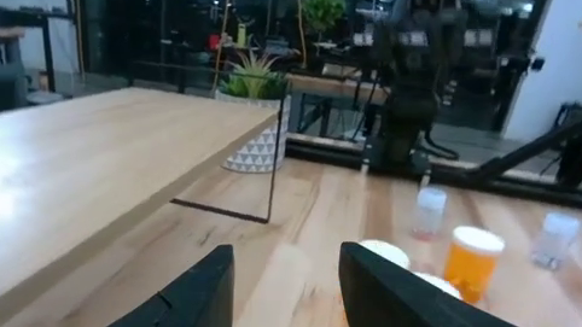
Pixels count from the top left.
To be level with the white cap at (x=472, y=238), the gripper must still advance 239 mm.
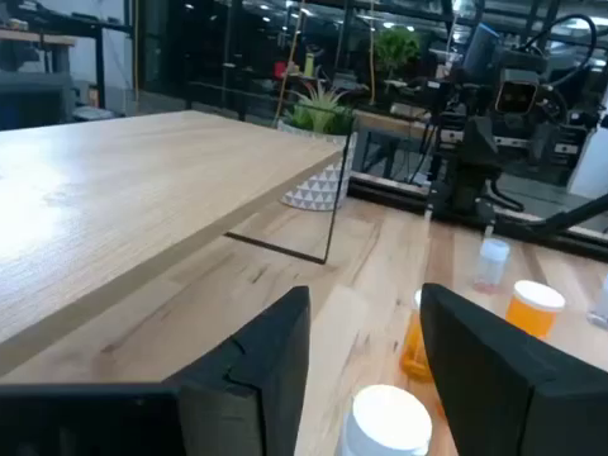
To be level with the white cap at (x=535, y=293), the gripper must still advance 246 mm.
